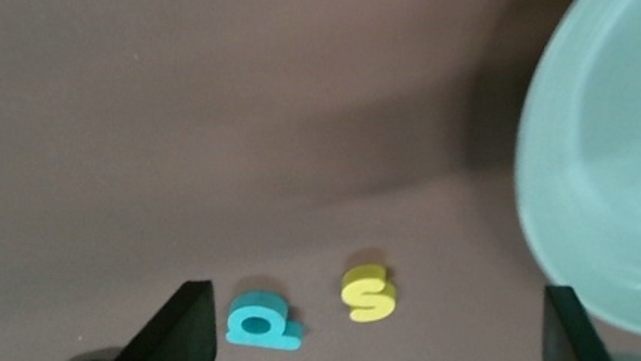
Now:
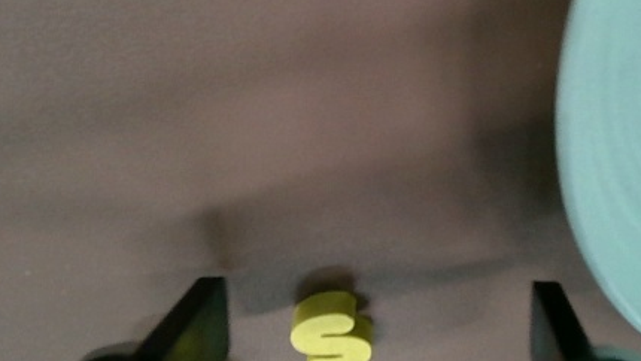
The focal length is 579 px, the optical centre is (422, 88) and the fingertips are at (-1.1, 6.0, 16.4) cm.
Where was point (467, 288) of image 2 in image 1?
[461, 265]
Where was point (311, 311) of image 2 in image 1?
[355, 277]
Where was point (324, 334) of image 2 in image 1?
[363, 292]
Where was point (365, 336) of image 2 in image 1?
[391, 295]
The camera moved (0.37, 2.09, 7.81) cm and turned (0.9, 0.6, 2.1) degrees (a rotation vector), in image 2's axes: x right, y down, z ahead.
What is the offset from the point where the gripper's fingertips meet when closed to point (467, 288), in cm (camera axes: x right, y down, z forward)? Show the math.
In image 1: (461, 265)
Lens distortion: small
Without the rotation = (461, 265) rotated by (-0.9, -0.6, -2.1) degrees = (462, 273)
Parallax in y = 273 − 288 = -15 px
Pixels from centre = 273 − 88 = 185 px
Depth = (focal length × move down − pixels from centre × move ahead) / parallax = (579 × 2.09 − 185 × 7.81) / (-15) = (1210.11 − 1444.85) / (-15) = -234.74 / (-15) = 15.6 cm
Right of the camera = (x − centre x) × depth / focal length = (467 − 422) × 15.6 / 579 = 1.2 cm
Down from the camera = (y − centre y) × depth / focal length = (288 − 88) × 15.6 / 579 = 5.4 cm
From the fingertips = (right, down, depth) − fingertips = (1.2, 5.4, 15.6) − (-1.1, 6.0, 16.4) = (2.3, -0.6, -0.8) cm
Between the fingers? maybe
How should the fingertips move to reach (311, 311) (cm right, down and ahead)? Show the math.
In image 1: (355, 277)
Lens distortion: small
Without the rotation = (355, 277) rotated by (-0.9, -0.6, -2.1) degrees = (356, 290)
Parallax in x = 356 − 311 = 45 px
Pixels from centre = 356 − 422 = -66 px
Depth = (focal length × move right − pixels from centre × move ahead) / parallax = (579 × 0.37 − (-66) × 7.81) / 45 = (214.23 − (-515.46)) / 45 = 729.69 / 45 = 16.2 cm
Right of the camera = (x − centre x) × depth / focal length = (311 − 422) × 16.2 / 579 = -3.1 cm
Down from the camera = (y − centre y) × depth / focal length = (311 − 88) × 16.2 / 579 = 6.2 cm
From the fingertips = (right, down, depth) − fingertips = (-3.1, 6.2, 16.2) − (-1.1, 6.0, 16.4) = (-2.0, 0.2, -0.2) cm
Between the fingers? maybe
